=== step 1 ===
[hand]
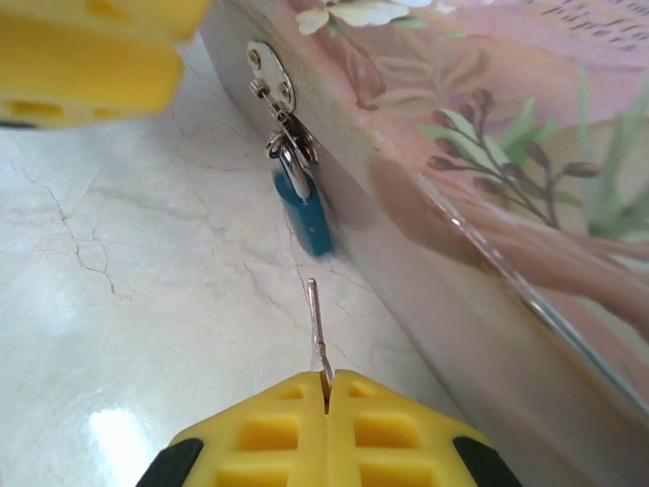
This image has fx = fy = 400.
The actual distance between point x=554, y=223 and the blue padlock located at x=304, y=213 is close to 80 millimeters.
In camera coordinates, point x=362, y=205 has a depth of 93 millimeters.
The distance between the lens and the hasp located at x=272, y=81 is 95 millimeters.
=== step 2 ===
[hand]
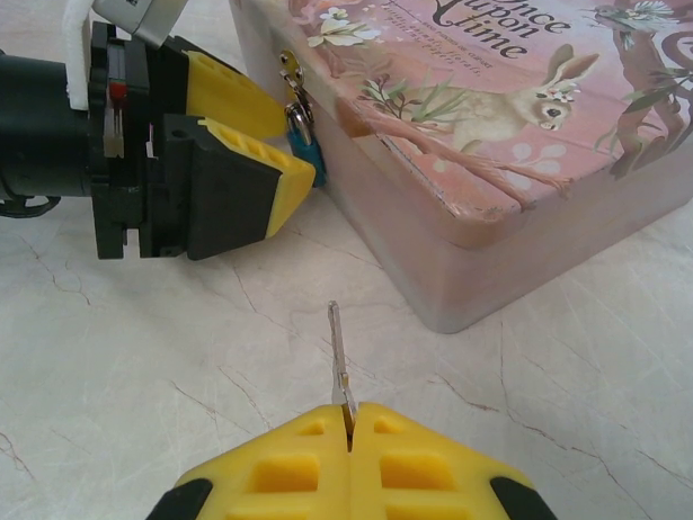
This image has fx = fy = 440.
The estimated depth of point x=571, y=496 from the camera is 164 millimeters.
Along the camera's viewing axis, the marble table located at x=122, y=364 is 205 millimeters out.
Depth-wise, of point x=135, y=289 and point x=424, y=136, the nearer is point x=424, y=136.
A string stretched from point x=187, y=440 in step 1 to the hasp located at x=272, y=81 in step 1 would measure 78 millimeters.
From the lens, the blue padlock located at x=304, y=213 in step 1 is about 126 millimeters away.
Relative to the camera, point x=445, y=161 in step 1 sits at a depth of 64 millimeters.
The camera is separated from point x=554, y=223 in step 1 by 56 millimeters.
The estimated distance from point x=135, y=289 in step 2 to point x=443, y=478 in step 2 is 204 millimeters.
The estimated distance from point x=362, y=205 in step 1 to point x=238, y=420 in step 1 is 53 millimeters.
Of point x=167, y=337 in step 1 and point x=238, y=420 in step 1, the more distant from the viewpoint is point x=167, y=337 in step 1.
